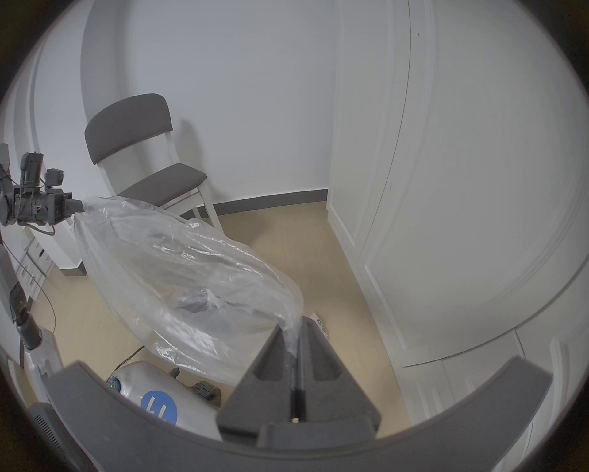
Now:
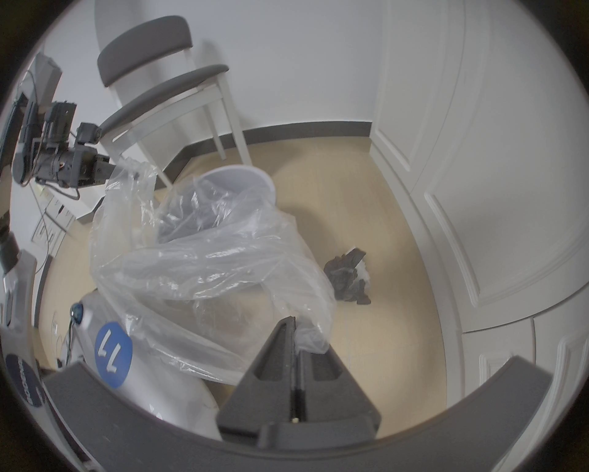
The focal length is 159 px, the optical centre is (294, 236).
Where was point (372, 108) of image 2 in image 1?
[327, 179]
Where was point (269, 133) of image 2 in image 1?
[241, 204]
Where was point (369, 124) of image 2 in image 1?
[326, 192]
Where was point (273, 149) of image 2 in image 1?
[246, 220]
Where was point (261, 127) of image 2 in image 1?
[235, 200]
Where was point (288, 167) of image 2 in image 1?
[259, 240]
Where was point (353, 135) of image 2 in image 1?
[314, 201]
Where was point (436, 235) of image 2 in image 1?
[375, 297]
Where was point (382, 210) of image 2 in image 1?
[336, 275]
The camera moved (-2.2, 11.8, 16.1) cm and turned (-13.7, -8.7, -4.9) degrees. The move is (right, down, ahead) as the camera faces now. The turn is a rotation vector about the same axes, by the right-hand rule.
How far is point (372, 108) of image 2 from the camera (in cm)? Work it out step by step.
In image 1: (327, 179)
Lens distortion: too large to triangulate
Depth ≈ 65.8 cm
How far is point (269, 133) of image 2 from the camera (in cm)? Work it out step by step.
In image 1: (241, 204)
Lens distortion: too large to triangulate
Depth ≈ 79.7 cm
